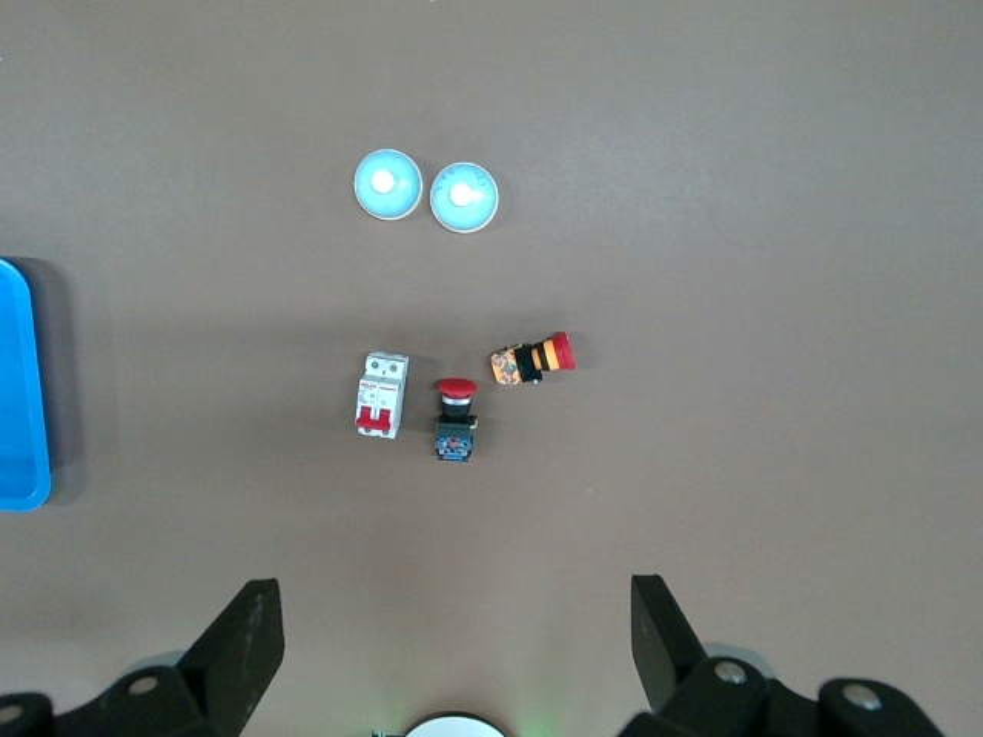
(1) what move, relative to the hand itself, reaches the bells located at (389, 185)
Report lengths in m.
Solution: 0.079 meters left / 0.180 meters up / 0.382 meters forward
(2) With respect to the gripper, is the breaker located at (383, 396) located on the left or on the right?
Solution: left
(3) How far are the pincers' tips from the buttons located at (455, 419) in m?
Solution: ~0.424 meters
